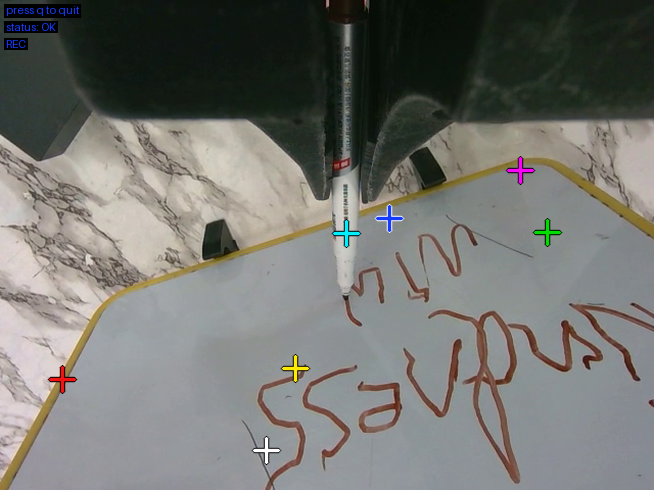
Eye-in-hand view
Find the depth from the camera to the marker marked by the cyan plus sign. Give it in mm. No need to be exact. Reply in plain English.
Around 155 mm.

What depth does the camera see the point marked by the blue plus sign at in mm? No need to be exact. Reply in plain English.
It's roughly 235 mm from the lens.

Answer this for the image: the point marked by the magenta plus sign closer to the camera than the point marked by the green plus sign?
No.

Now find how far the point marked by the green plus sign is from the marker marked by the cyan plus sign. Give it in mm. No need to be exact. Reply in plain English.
roughly 101 mm

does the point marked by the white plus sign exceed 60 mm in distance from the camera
Yes.

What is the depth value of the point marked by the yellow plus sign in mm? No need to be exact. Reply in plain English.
Its depth is about 171 mm.

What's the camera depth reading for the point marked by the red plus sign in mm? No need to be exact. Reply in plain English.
The point marked by the red plus sign sits about 210 mm away.

